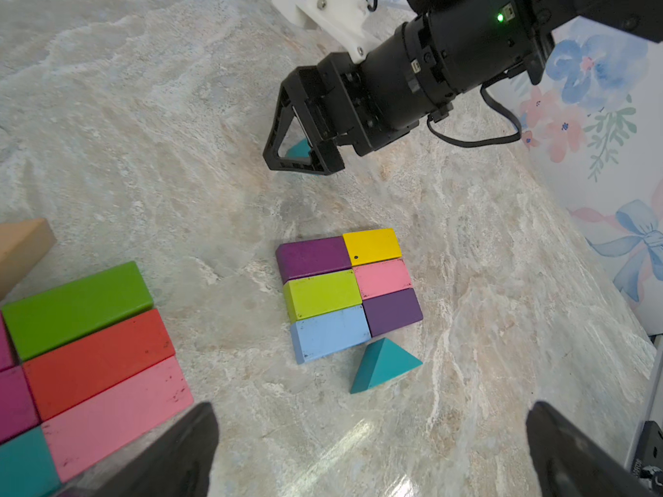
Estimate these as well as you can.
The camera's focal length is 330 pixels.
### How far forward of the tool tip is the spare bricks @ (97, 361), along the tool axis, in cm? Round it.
6 cm.

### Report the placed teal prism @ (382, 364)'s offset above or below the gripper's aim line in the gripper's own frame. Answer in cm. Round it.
11 cm down.

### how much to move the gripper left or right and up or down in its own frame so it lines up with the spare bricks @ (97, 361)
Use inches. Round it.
6 in left; 2 in down.

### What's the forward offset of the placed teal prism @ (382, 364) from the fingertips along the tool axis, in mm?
116 mm.

